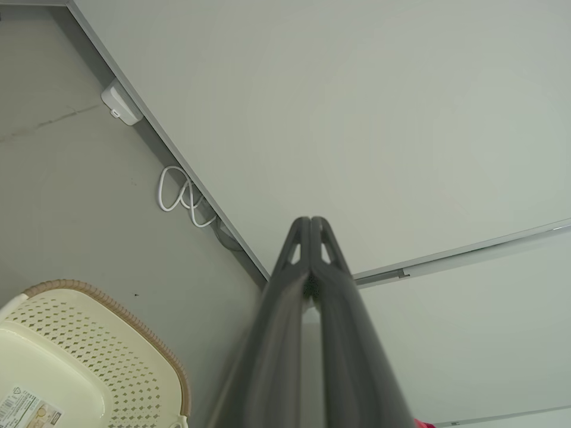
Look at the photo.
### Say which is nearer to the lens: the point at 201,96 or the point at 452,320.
the point at 201,96

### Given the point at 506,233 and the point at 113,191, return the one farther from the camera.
the point at 506,233

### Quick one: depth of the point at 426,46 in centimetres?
53.7 cm

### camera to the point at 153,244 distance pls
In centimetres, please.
70.5 cm

